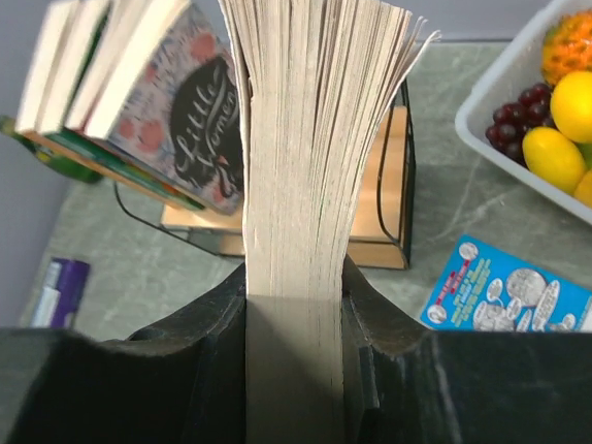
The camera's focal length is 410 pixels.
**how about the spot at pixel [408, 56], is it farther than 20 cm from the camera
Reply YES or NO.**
NO

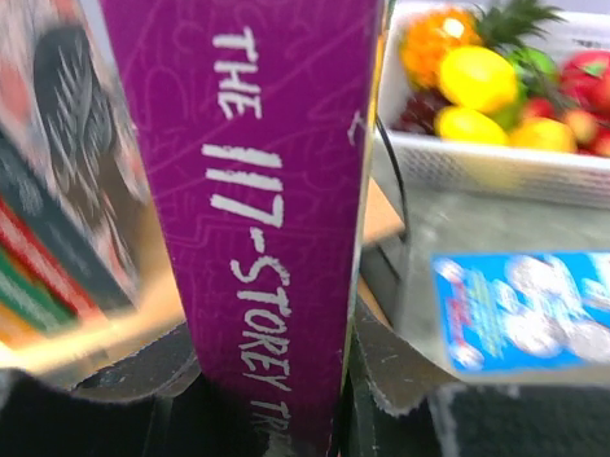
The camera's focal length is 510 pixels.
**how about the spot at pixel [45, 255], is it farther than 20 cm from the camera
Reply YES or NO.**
YES

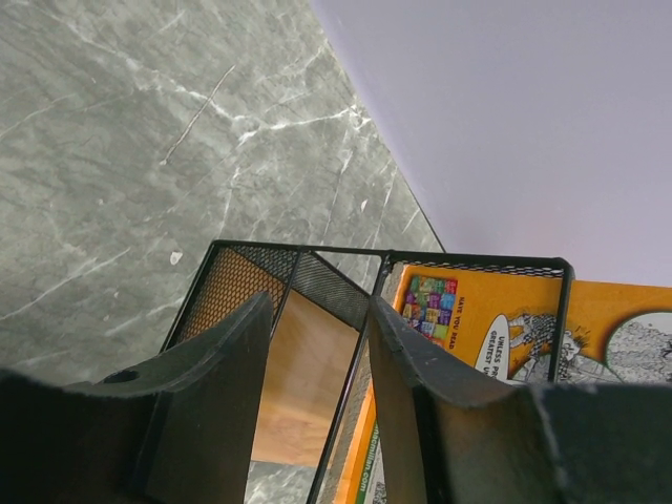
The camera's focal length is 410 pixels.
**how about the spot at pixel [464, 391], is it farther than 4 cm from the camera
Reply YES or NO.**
YES

